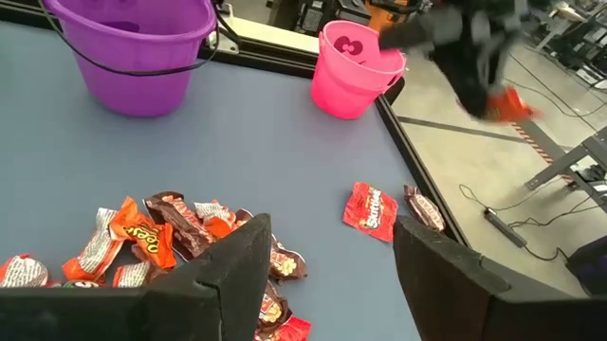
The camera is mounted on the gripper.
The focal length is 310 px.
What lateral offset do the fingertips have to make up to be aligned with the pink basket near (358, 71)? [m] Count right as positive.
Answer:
+0.069
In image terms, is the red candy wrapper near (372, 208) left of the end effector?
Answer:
no
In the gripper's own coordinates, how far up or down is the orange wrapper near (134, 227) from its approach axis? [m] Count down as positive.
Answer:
+0.085
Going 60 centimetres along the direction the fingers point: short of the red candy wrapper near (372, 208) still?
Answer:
no
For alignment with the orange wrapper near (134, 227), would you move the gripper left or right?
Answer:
left
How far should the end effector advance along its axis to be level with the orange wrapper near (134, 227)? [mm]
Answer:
139
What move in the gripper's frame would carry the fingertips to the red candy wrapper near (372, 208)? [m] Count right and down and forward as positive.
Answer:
[+0.080, +0.138, +0.281]
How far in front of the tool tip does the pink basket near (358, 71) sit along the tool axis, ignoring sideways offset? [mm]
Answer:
389
